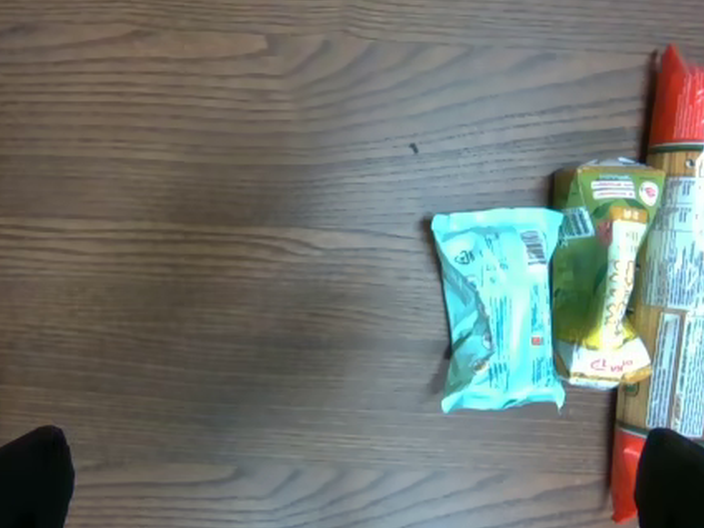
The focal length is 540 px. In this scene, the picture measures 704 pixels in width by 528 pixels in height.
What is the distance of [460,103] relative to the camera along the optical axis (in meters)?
0.352

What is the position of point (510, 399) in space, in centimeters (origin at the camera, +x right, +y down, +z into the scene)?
(9.8, 8.3, 33.2)

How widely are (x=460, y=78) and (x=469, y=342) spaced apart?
171 millimetres

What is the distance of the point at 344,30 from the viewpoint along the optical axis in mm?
347

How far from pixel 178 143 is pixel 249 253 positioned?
8.4cm

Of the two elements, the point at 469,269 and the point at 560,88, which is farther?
the point at 560,88

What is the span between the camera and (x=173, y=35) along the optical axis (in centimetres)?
34.4

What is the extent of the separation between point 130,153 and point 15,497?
0.994 feet

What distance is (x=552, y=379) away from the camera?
1.081 feet

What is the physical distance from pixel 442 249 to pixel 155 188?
18.9 centimetres

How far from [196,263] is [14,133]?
14.4cm

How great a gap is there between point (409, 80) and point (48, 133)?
0.773ft

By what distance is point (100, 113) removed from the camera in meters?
0.345

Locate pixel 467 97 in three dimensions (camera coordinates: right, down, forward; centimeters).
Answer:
(7.5, -10.9, 35.2)

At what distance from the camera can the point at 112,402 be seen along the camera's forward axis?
359mm

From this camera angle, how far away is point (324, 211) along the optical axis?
35.4cm

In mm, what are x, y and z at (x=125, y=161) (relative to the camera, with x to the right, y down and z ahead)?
(-147, -66, 348)

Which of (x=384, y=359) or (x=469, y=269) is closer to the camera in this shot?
(x=469, y=269)

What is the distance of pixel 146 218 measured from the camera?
0.351 metres

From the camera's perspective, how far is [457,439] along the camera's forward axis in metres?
0.367
